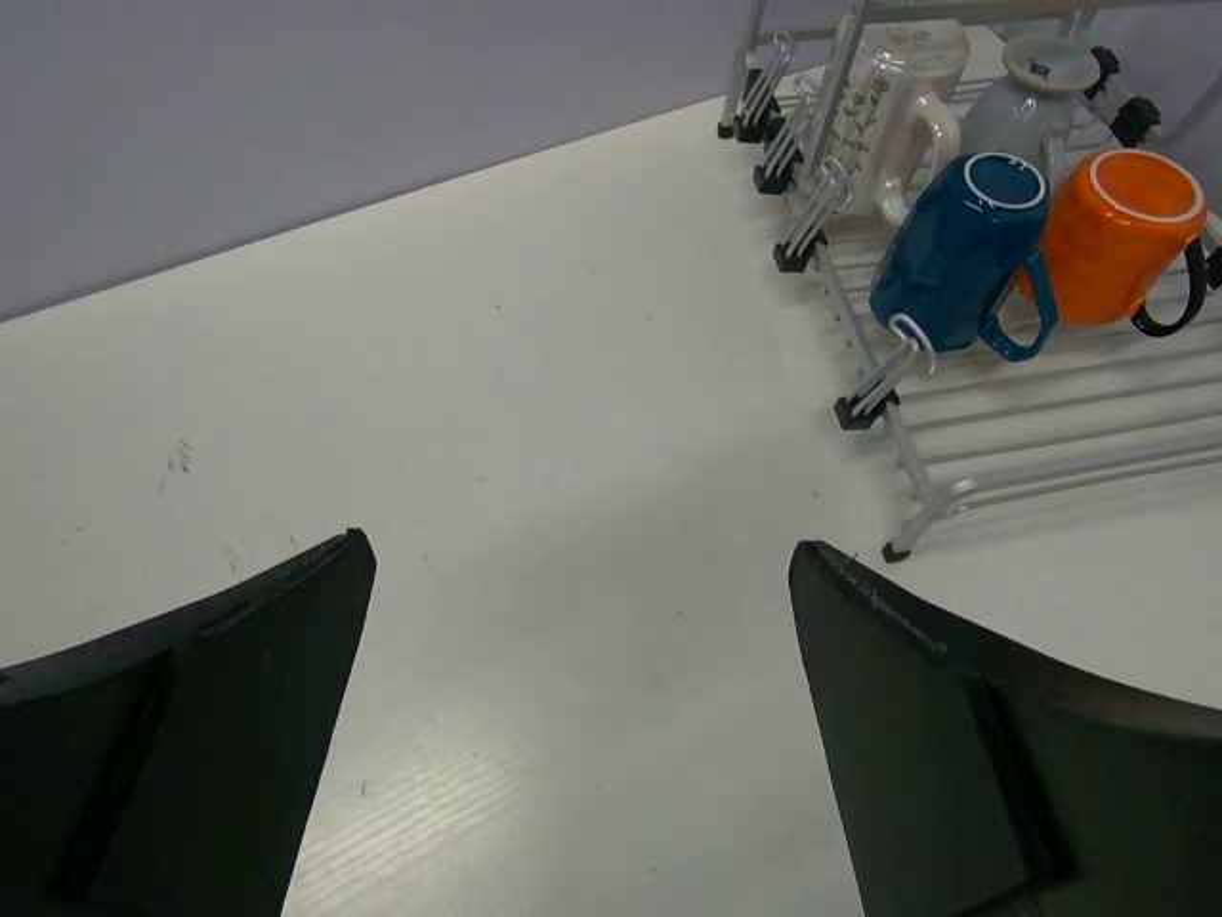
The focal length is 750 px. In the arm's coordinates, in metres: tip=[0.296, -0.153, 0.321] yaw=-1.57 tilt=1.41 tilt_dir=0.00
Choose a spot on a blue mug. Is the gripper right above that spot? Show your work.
Blue mug: at (957, 256)
Going straight down, the gripper lands at: (574, 774)
Offset right in the picture ≈ 0.218 m
Offset up in the picture ≈ 0.277 m
Picture right, in the arm's axes = (cos(yaw), sin(yaw)) = (cos(-1.57), sin(-1.57)) = (0.001, -1.000)
Picture up, in the arm's axes = (-sin(yaw), cos(yaw)) = (1.000, 0.001)
Move = offset right × picture right + offset up × picture up = 0.218 × (0.001, -1.000) + 0.277 × (1.000, 0.001) = (0.277, -0.218) m
Target = tip + move = (0.296, -0.153) + (0.277, -0.218) = (0.573, -0.371) m
Length of the move = √(0.277² + (-0.218)²) = 0.352 m
Lined up (within 0.02 m)? 0.352 ≥ 0.02, so no
